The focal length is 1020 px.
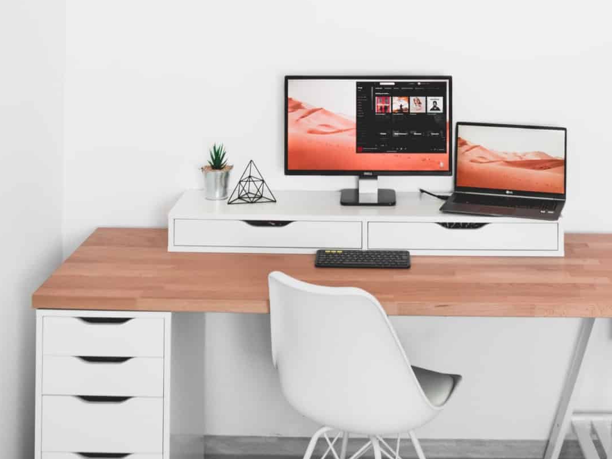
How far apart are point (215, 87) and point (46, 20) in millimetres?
533

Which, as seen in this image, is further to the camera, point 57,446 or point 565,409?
point 565,409

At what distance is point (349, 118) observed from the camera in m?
3.06

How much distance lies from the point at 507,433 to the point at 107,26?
1.81 m

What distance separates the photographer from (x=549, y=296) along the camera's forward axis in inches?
97.1

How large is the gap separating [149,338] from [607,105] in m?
1.57

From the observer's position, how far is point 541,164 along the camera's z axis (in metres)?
3.00

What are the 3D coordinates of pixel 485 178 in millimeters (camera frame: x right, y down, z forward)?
(541, -152, 3048)

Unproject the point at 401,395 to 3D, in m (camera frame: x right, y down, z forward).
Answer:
(0.22, 0.38, 2.34)

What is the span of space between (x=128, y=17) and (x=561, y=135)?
136cm

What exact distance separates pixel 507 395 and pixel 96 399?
1345mm

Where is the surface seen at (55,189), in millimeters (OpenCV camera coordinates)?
(-772, -123, 3182)

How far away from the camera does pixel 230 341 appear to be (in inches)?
130

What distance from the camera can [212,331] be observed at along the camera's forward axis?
3.30m

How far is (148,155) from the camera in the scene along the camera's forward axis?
3.23 m

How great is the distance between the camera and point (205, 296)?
2.50 metres

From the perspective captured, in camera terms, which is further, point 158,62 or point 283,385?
point 158,62

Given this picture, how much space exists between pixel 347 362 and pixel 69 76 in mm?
1444

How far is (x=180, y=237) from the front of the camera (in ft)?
9.58

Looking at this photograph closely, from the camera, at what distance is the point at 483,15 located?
309 cm

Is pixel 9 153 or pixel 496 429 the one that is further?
pixel 496 429
